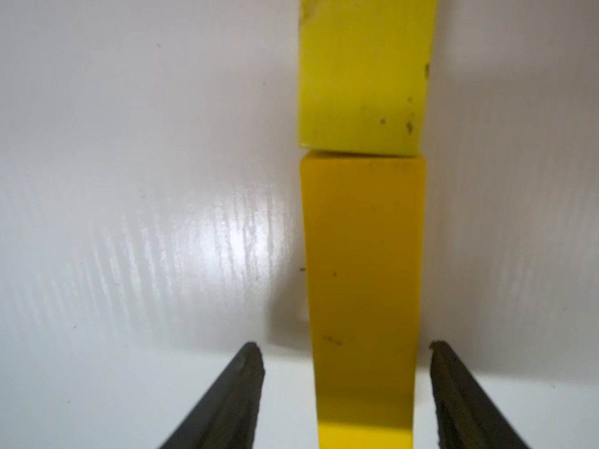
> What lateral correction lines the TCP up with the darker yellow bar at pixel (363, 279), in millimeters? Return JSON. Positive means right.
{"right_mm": 5}
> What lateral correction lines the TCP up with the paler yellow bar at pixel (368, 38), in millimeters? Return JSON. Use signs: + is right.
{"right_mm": 5}
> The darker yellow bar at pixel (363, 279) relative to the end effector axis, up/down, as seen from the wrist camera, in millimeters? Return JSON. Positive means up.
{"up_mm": 31}
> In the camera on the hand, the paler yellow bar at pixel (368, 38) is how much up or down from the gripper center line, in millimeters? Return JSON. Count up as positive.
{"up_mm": 85}
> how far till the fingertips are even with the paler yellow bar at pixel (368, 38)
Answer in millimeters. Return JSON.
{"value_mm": 10}
